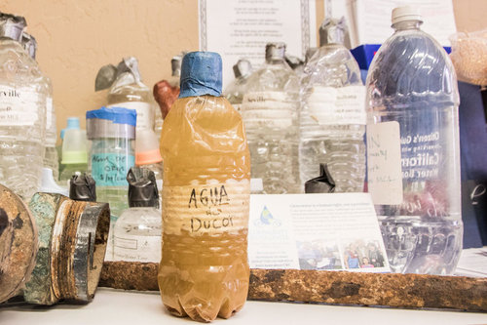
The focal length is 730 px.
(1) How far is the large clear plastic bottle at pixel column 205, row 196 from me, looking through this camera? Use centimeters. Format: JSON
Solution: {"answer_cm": 57.8}
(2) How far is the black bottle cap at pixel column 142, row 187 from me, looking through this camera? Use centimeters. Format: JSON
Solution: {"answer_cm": 68.9}
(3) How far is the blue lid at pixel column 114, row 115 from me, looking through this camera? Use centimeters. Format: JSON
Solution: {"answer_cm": 81.5}
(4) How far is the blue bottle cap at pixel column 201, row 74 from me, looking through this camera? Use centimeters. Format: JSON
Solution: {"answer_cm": 59.0}
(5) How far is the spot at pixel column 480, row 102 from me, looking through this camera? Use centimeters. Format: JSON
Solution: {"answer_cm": 91.1}
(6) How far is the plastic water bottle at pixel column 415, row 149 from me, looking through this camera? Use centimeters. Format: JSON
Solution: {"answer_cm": 69.7}
